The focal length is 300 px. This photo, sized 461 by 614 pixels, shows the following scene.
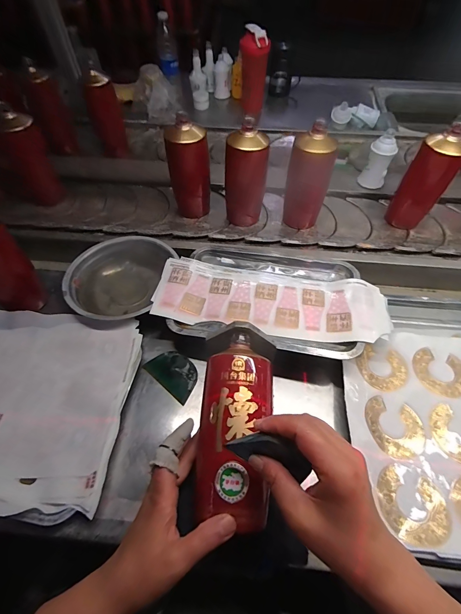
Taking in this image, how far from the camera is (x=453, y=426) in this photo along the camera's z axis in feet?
1.43

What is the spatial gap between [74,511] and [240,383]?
25.1cm

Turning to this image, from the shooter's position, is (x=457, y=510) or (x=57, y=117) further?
(x=57, y=117)

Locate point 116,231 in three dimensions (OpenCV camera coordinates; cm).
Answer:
(-25.3, -16.8, 66.9)

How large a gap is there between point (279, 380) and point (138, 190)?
591 mm

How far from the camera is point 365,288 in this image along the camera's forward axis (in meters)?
0.52

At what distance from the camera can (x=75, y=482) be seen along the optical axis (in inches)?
14.72

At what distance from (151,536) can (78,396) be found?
25.5 cm

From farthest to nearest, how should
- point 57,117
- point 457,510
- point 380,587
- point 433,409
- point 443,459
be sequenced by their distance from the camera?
point 57,117 > point 433,409 > point 443,459 > point 457,510 > point 380,587

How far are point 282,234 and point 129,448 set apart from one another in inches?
19.83

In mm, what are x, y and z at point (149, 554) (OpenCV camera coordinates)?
(-70, 214, 261)

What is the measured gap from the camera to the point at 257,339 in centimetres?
40.3

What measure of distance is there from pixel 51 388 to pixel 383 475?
490mm

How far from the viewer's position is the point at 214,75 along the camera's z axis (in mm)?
1162

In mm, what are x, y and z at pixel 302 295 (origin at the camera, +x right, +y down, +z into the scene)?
(125, -20, 524)

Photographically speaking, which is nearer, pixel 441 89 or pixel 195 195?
pixel 195 195

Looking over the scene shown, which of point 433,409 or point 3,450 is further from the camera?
point 433,409

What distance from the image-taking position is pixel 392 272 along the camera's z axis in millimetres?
614

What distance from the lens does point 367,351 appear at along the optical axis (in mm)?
505

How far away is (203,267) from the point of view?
22.44 inches

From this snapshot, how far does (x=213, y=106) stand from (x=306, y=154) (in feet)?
2.79

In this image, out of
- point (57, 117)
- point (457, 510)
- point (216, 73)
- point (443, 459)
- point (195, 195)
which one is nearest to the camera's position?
point (457, 510)

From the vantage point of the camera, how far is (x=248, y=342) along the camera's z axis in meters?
0.40
